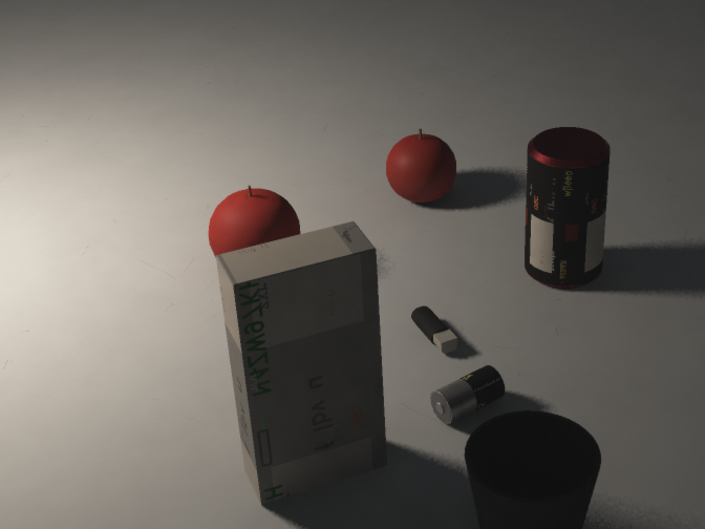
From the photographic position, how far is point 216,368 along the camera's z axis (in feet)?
3.206

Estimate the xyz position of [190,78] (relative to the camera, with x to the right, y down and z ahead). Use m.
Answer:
(-0.187, -0.215, 1.438)

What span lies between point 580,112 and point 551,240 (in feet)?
1.106

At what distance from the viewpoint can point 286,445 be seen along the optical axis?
2.718 ft

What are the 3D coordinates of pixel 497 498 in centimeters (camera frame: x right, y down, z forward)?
(8.6, 13.8, 73.4)

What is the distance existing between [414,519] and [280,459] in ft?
0.321

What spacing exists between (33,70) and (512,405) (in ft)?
2.684

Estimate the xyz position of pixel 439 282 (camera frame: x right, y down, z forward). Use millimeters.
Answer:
(74, 16, 1060)

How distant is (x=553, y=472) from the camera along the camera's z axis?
2.632 feet

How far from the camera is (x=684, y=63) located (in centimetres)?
140.2

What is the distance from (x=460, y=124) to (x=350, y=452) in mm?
542

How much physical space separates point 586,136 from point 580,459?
324 mm

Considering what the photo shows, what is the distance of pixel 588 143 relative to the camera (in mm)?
999

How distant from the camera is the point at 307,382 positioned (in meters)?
0.808

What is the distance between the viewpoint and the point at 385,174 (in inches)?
48.16

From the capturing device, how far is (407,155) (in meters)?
1.139

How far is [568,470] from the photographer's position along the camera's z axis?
793 millimetres

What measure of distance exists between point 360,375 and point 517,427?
109mm
